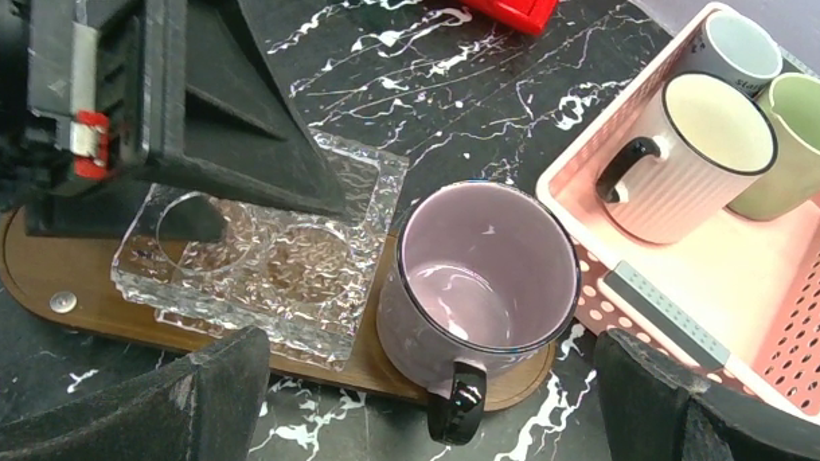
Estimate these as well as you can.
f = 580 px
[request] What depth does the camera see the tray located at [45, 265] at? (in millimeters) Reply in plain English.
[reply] The camera is separated from the tray located at [45, 265] by 295 millimeters.
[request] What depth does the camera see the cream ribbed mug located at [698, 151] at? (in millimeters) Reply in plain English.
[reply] The camera is separated from the cream ribbed mug located at [698, 151] by 359 millimeters.
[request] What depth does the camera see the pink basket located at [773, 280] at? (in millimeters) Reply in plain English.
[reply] The camera is separated from the pink basket located at [773, 280] by 466 millimeters.
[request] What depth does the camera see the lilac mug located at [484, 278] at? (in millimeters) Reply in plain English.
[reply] The camera is separated from the lilac mug located at [484, 278] by 347 millimeters.
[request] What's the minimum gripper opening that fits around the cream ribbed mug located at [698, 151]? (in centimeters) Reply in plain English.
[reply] Side to side, the width of the cream ribbed mug located at [698, 151] is about 8.1 centimeters.
